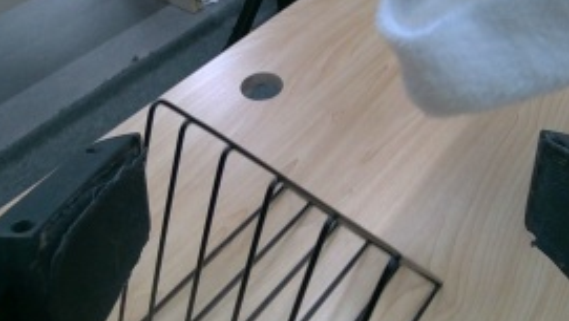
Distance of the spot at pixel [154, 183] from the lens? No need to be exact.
0.44 meters

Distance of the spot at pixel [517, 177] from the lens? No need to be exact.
0.42 meters

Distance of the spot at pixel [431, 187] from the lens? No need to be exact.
0.42 meters

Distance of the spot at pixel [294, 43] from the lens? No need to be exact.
0.57 meters

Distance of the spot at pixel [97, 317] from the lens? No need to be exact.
0.08 meters

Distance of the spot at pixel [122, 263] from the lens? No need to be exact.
0.08 meters

